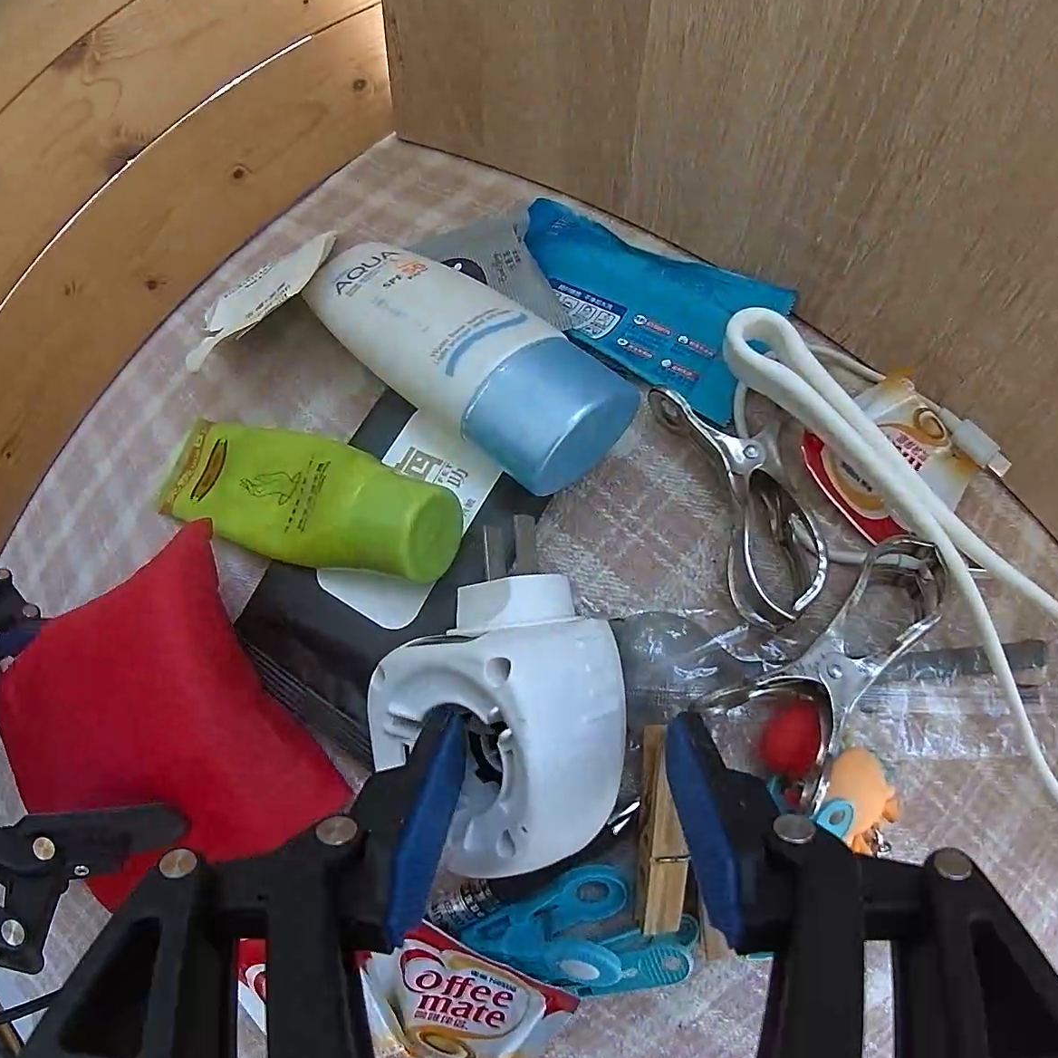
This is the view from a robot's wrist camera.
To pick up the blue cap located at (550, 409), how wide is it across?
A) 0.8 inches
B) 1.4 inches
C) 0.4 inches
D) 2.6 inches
B
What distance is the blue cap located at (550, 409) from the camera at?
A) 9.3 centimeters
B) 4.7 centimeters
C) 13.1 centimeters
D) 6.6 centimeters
C
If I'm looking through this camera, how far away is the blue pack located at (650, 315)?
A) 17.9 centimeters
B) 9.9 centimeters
A
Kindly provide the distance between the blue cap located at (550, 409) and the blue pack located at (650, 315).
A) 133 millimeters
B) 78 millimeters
B
